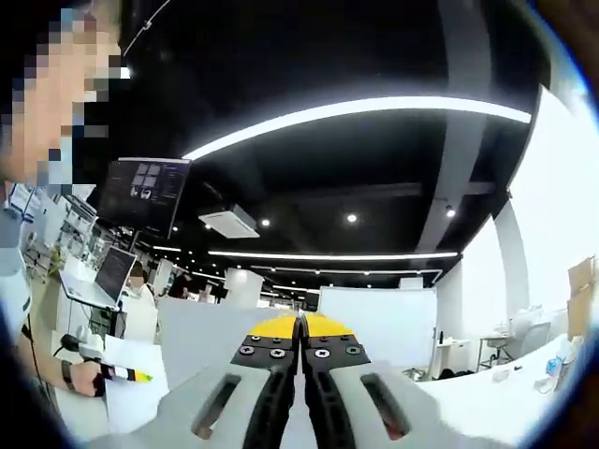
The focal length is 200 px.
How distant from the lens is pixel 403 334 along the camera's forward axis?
111.1 centimetres

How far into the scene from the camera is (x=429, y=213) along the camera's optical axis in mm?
2635

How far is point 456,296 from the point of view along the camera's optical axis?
11.384 ft

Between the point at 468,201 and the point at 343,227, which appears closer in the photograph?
the point at 468,201

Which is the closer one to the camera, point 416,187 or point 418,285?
point 416,187

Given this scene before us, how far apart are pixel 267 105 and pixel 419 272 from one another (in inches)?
221.37

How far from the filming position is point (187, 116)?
199.3 cm

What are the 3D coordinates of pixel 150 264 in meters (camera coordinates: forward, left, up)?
(4.987, 4.895, -1.228)

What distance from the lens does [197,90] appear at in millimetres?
1681

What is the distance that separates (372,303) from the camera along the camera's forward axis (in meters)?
1.29

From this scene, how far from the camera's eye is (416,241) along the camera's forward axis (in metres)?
3.59

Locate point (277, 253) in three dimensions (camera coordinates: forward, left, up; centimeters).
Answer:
(503.8, 57.8, -67.9)

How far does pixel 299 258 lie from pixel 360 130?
3519 mm

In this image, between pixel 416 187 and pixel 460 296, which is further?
pixel 460 296

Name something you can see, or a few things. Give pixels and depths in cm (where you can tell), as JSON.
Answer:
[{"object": "laptop", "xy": [97, 282]}, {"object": "hanging screen", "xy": [143, 192], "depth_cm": 69.4}, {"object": "whiteboard", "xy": [374, 325], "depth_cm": 120.1}]

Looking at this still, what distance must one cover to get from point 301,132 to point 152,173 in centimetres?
180.7

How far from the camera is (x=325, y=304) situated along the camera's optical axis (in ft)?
4.47

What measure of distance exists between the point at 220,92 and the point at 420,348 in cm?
309.9
